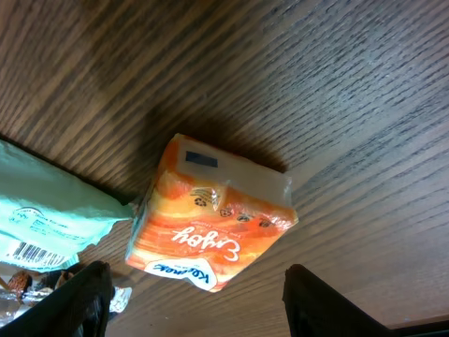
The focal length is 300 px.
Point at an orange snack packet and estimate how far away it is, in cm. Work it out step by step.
Position in the image: (216, 212)
Edge pixels: (147, 196), (272, 244)
Span in the image = √((272 - 147)² + (244 - 196)²) = 134 px
Actual span ≈ 5.3 cm
Distance from the camera = focal length × actual span / span in the image = 300 × 5.3 / 134 = 11.9 cm
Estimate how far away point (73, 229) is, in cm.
13.9
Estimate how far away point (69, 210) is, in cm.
12.9
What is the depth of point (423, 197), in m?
0.13
